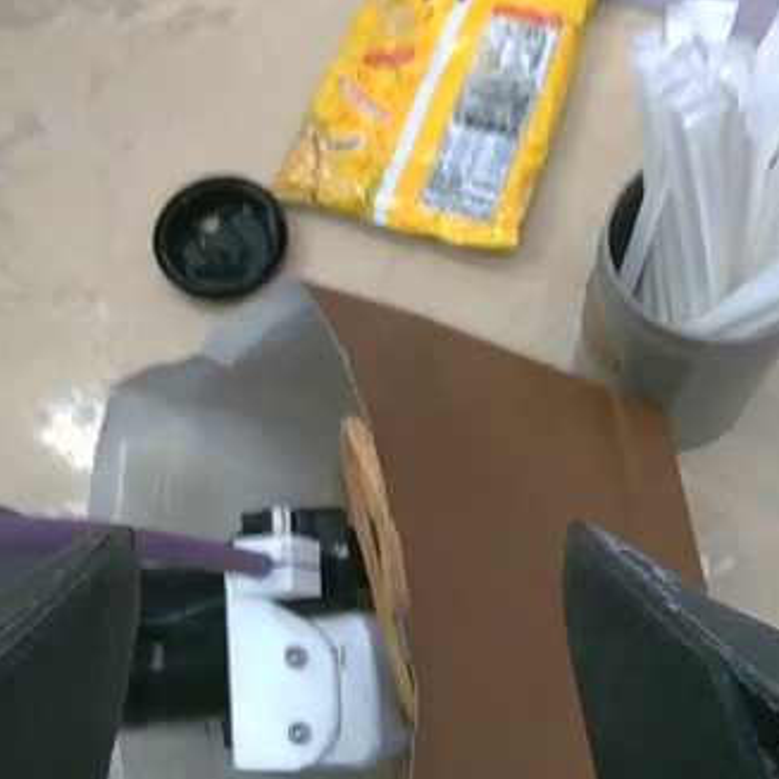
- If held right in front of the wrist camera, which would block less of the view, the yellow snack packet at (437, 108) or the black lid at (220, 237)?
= the black lid
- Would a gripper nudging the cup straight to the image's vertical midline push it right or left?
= left
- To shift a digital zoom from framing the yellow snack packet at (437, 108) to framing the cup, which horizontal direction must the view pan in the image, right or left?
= right
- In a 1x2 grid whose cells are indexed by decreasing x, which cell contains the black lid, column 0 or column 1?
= column 1
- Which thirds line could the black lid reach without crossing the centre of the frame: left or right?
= left
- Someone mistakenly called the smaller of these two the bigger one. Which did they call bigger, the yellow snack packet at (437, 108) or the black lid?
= the black lid
